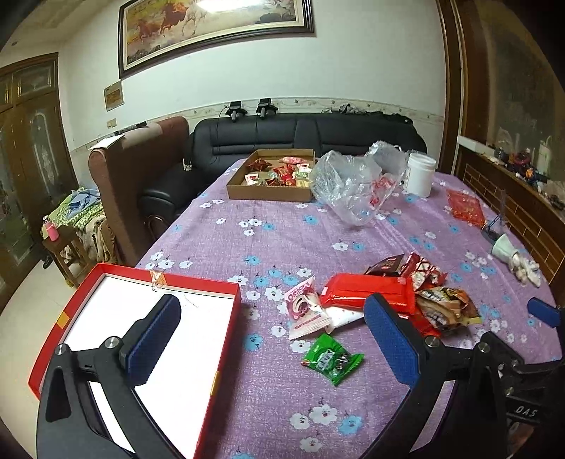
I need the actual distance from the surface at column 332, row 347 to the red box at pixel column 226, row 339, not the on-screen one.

10.9 centimetres.

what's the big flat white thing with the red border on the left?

it looks like a whiteboard with a red frame.

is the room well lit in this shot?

yes, bright and fairly even

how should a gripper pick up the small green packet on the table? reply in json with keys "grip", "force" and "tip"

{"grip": "pinch it across the middle", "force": "gentle", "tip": "avoid squeezing hard so the contents don't get crushed or the wrapper torn"}

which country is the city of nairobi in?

kenya

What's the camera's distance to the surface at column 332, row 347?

19.8 centimetres.

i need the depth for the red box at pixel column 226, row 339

19.3 centimetres.

